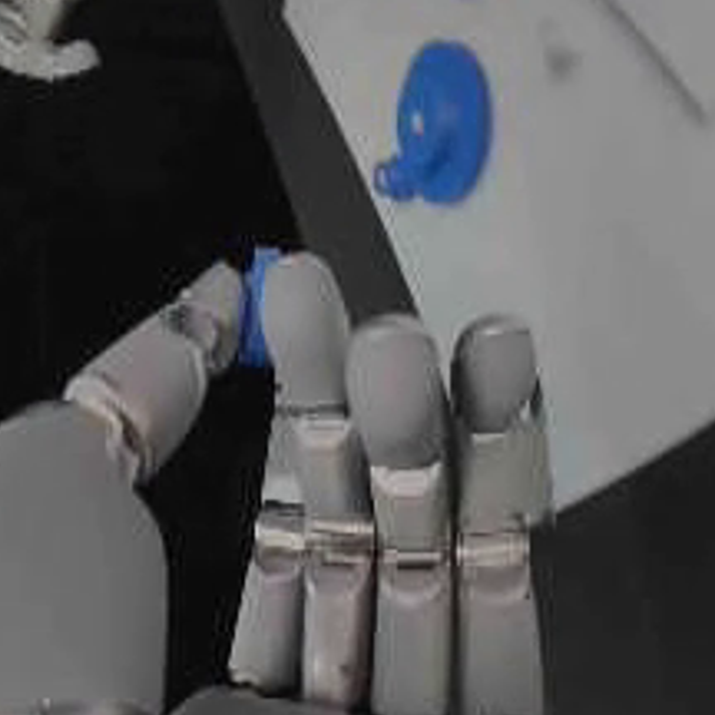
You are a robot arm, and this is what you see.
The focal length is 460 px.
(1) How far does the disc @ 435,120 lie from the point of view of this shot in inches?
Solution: 7.7in
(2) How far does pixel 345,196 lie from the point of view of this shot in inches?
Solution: 13.5in
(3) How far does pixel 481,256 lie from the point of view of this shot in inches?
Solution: 8.3in
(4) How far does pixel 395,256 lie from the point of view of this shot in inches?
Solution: 11.5in
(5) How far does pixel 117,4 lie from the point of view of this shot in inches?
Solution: 36.0in
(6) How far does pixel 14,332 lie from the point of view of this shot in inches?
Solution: 21.1in
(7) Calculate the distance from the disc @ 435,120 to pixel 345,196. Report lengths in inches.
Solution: 6.1in
